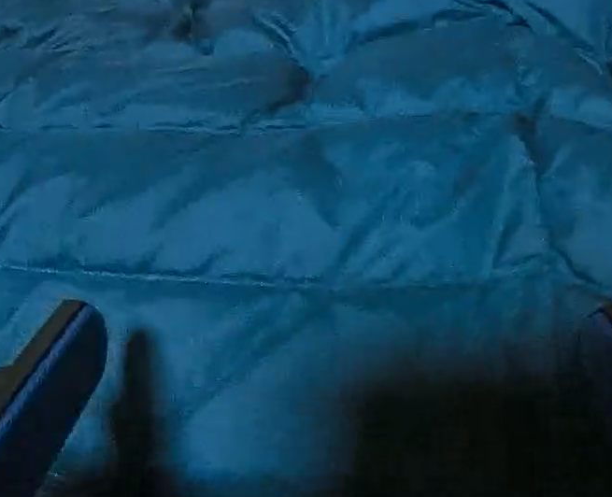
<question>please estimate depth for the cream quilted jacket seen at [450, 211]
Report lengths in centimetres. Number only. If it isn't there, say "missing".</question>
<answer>missing</answer>
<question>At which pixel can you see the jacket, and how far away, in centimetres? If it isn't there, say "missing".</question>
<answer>[253, 160], 15.5 cm</answer>
